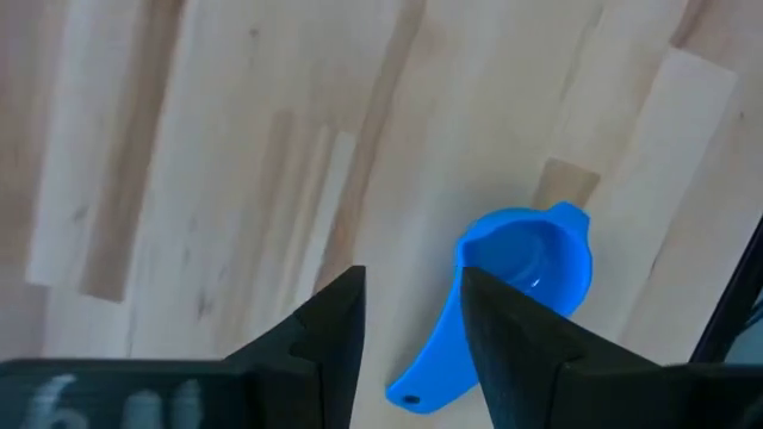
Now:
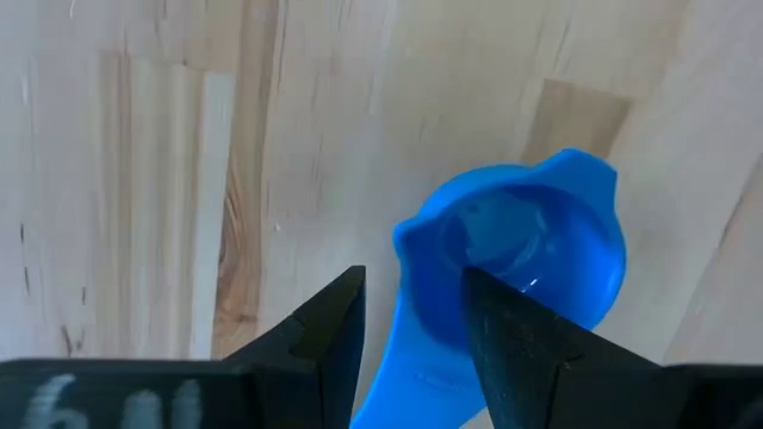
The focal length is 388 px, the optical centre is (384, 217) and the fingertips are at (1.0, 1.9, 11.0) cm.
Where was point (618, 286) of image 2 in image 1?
[587, 288]
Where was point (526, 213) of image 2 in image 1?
[535, 239]
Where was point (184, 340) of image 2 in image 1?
[287, 307]
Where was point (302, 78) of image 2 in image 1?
[400, 139]
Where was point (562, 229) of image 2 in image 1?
[554, 251]
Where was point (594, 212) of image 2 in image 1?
[575, 241]
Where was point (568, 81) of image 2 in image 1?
[563, 160]
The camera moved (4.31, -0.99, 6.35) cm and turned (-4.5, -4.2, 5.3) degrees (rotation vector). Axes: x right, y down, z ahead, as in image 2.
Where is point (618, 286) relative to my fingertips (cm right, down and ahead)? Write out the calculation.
In image 1: (587, 288)
Lens distortion: small
With the camera's turn undone = (587, 288) rotated by (4.5, 4.2, -5.3) degrees = (627, 238)
Disparity in y = 238 - 286 = -48 px
Pixels from centre = 238 - 217 = 21 px
Depth = (focal length · move down - pixels from centre · move ahead) / disparity = (388 · (-0.99) - 21 · 6.35) / (-48) = (-384.12 - 133.35) / (-48) = -517.47 / (-48) = 10.8 cm
Right of the camera = (x - centre x) · depth / focal length = (618 - 384) · 10.8 / 388 = 6.5 cm
Down from the camera = (y - centre y) · depth / focal length = (286 - 217) · 10.8 / 388 = 1.9 cm
From the fingertips = (right, down, depth) - fingertips = (6.5, 1.9, 10.8) - (1.0, 1.9, 11.0) = (5.5, 0.0, -0.2) cm
Between the fingers? no
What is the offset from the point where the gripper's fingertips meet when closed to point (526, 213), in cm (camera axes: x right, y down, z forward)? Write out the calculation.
In image 1: (535, 239)
Lens distortion: small
With the camera's turn undone = (535, 239) rotated by (4.5, 4.2, -5.3) degrees = (569, 193)
Disparity in x = 569 - 526 = 43 px
Pixels from centre = 569 - 384 = 185 px
Depth = (focal length · move right - pixels from centre · move ahead) / disparity = (388 · 4.31 - 185 · 6.35) / 43 = (1672.28 - 1174.75) / 43 = 497.53 / 43 = 11.6 cm
Right of the camera = (x - centre x) · depth / focal length = (526 - 384) · 11.6 / 388 = 4.2 cm
Down from the camera = (y - centre y) · depth / focal length = (213 - 217) · 11.6 / 388 = -0.1 cm
From the fingertips = (right, down, depth) - fingertips = (4.2, -0.1, 11.6) - (1.0, 1.9, 11.0) = (3.2, -2.0, 0.6) cm
Between the fingers? maybe
